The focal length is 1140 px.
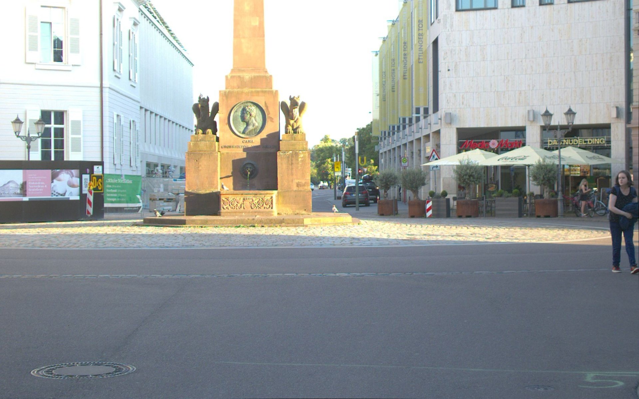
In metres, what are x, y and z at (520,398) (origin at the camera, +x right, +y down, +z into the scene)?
(1.40, 1.40, 7.89)

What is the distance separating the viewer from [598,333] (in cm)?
1148

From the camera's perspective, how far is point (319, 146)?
107ft

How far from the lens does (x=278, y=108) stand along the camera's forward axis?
109 feet

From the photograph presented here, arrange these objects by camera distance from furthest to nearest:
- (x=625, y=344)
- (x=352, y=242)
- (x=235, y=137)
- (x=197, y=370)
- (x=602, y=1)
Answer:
(x=602, y=1) > (x=235, y=137) > (x=352, y=242) > (x=625, y=344) > (x=197, y=370)

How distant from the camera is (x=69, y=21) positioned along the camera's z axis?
5836 centimetres

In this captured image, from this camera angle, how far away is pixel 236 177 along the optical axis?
33102 millimetres

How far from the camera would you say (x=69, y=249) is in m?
23.7

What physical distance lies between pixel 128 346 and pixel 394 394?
121 inches

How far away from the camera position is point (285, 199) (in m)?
32.3

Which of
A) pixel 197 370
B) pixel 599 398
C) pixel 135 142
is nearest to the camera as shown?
pixel 599 398

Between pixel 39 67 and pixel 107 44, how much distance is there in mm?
3838

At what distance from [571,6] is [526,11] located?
2318mm

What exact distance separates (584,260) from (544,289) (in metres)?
5.46

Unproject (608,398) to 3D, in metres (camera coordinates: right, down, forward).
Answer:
(2.00, 1.39, 7.83)

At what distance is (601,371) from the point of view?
9.04 meters

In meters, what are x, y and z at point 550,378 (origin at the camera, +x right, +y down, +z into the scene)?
(1.77, 1.38, 8.64)

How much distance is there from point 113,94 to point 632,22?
86.3 feet

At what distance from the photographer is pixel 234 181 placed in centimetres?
3310

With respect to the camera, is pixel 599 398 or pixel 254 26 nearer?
pixel 599 398

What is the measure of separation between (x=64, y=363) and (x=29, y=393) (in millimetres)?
1259

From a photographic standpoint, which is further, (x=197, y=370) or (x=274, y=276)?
(x=274, y=276)

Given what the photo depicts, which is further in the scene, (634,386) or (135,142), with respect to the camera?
(135,142)
